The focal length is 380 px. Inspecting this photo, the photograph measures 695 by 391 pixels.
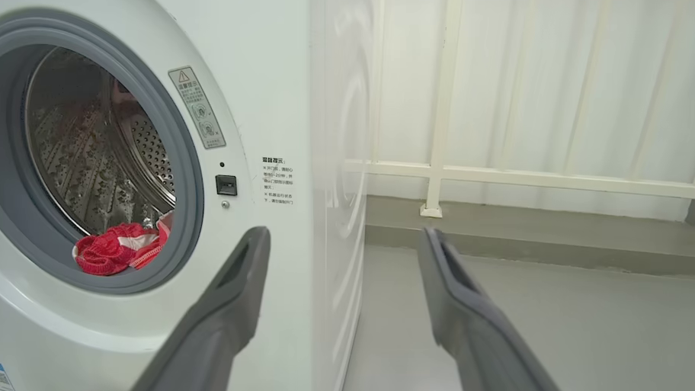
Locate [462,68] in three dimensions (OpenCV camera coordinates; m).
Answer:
(0.340, -0.380, 1.108)

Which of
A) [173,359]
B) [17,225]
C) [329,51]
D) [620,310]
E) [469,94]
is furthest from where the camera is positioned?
[469,94]

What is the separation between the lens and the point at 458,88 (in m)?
1.13

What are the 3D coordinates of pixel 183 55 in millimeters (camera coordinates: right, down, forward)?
(-152, -130, 330)

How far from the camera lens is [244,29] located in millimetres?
300

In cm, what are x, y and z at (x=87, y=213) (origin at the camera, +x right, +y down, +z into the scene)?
(-46.9, 3.2, 64.4)

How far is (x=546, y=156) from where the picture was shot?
3.870 feet

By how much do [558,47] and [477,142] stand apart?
13.46 inches

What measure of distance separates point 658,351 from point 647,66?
0.75 metres

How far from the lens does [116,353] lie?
484 mm

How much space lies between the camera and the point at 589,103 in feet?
3.61

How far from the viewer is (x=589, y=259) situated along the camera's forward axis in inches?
45.01

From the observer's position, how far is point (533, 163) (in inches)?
47.04

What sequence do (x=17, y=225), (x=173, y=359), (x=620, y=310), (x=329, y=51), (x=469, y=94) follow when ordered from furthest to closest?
(x=469, y=94) > (x=620, y=310) > (x=17, y=225) > (x=329, y=51) > (x=173, y=359)

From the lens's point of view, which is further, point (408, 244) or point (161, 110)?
point (408, 244)

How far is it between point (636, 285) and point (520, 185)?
43.2 cm

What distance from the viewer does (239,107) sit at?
0.33 m

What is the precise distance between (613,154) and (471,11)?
61.2 cm

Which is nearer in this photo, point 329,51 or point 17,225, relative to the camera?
point 329,51

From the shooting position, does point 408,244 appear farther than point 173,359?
Yes

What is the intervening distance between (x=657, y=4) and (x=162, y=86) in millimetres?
1248

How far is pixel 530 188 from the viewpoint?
4.270 ft

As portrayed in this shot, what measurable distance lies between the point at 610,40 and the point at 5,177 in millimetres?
1369
